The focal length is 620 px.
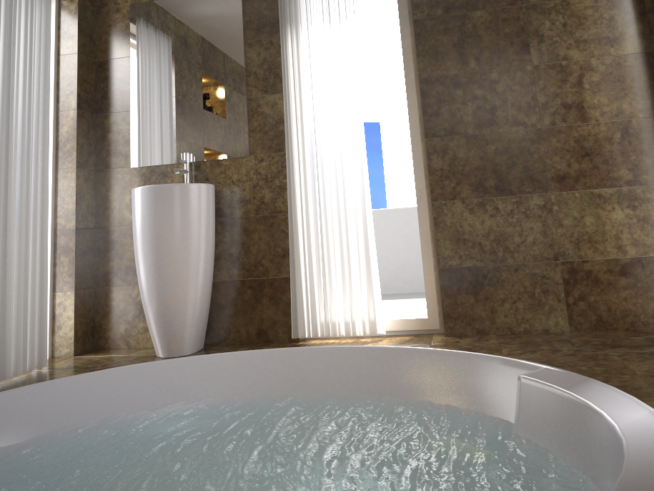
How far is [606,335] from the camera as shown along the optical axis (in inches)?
127

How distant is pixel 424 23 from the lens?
11.3 ft

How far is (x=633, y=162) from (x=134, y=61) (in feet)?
9.84

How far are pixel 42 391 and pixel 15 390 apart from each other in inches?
3.0

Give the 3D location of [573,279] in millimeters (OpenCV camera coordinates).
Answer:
(1288, 168, 3347)

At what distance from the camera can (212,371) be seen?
2.22m

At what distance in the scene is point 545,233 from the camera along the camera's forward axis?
3364mm

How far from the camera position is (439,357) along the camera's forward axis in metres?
2.04

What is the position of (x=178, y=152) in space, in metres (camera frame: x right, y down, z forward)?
(-0.91, -0.56, 3.77)

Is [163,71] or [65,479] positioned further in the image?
[163,71]

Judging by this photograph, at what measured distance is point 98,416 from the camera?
2037 mm

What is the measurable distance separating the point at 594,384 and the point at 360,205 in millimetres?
2093

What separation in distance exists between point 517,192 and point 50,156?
273cm

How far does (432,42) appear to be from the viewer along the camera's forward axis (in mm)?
3436

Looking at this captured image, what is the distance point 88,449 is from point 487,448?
1.00 m

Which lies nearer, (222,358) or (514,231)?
(222,358)

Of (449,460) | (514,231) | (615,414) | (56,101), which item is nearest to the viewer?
(615,414)

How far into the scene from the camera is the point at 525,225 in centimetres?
338

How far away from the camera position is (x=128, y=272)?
386 cm

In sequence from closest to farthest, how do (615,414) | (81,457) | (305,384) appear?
(615,414) → (81,457) → (305,384)

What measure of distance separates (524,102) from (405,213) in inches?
110

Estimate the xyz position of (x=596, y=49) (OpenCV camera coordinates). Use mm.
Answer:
(1489, -1062, 3257)
